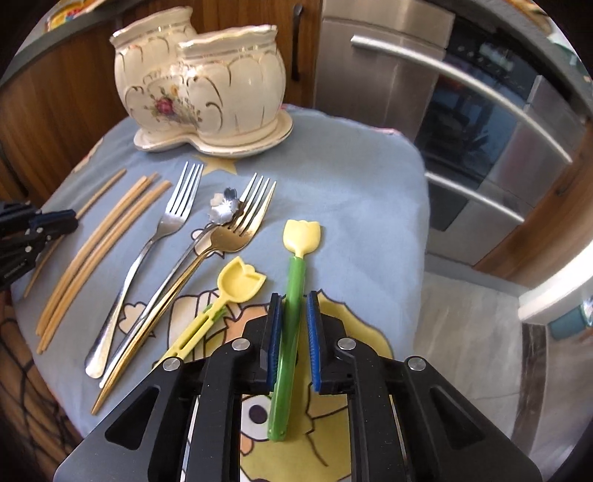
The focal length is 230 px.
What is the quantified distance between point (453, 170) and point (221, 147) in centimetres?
45.5

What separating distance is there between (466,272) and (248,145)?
2.642 ft

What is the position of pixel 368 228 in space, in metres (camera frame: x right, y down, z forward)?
(0.052, -0.012, 0.159)

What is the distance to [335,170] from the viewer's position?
190 mm

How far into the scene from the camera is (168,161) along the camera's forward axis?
0.635 ft

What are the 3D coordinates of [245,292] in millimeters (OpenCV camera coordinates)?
(-30, 27, 128)

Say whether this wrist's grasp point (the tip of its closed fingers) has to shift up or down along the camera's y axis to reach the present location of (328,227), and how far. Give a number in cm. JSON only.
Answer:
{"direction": "up", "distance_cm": 4.9}

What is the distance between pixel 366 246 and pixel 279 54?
0.167 metres

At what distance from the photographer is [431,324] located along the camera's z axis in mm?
626

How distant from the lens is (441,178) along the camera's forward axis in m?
0.369

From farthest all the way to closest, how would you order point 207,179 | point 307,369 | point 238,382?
point 207,179
point 307,369
point 238,382

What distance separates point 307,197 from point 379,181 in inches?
2.69

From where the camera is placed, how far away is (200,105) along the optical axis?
135mm

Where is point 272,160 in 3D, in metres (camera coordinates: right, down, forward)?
(-0.021, -0.076, 0.194)

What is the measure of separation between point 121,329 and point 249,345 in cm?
10.7

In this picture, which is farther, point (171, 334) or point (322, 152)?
point (322, 152)

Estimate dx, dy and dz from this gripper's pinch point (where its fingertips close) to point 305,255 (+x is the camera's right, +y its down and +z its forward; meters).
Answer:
(0.004, -0.030, 0.017)

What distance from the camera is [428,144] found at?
0.361 m

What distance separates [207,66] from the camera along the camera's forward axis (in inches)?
4.38

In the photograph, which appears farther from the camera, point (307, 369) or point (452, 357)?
point (452, 357)

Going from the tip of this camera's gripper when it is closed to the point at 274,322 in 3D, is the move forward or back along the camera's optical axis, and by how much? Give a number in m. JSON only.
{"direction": "back", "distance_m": 0.035}

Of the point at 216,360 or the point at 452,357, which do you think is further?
the point at 452,357

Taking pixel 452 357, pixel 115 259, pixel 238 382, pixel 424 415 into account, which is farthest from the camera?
pixel 452 357

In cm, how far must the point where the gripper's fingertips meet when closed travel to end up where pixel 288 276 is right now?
2.1

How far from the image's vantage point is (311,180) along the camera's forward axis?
0.599 feet

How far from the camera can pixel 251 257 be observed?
0.144 metres

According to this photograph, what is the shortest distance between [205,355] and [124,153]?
25.2cm
